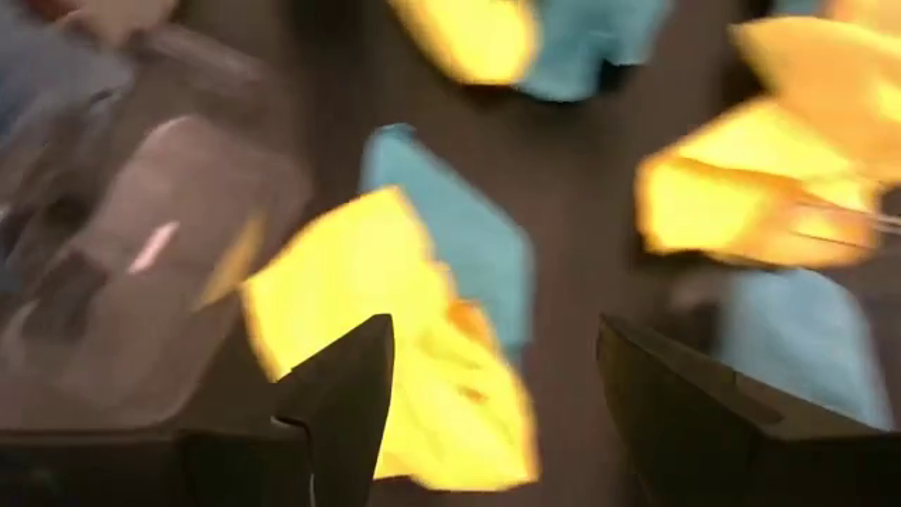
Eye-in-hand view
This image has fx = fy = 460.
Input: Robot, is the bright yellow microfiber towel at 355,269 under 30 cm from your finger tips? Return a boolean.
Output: true
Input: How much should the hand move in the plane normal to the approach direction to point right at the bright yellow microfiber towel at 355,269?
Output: left 7.6 cm, then down 5.9 cm
